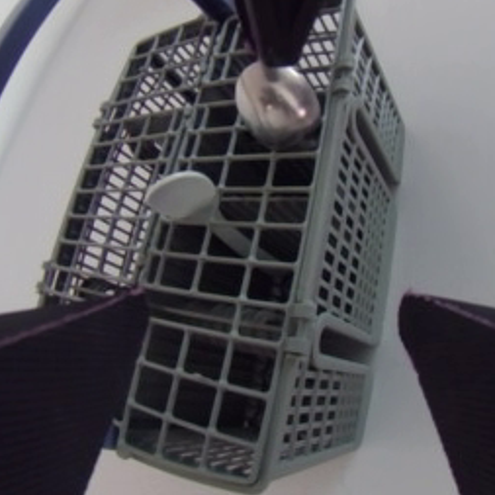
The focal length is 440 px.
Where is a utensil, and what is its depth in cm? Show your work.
Location: (276, 96)
Edge pixels: (254, 62), (295, 138)
Apparent size = √((295 - 254)² + (138 - 62)²) = 86 px
Real size ≈ 3.2 cm
Depth = focal length × real size / apparent size = 440 × 3.2 / 86 = 16.4 cm
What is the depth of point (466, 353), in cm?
7.3
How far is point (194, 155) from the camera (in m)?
0.192
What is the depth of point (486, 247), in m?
0.231
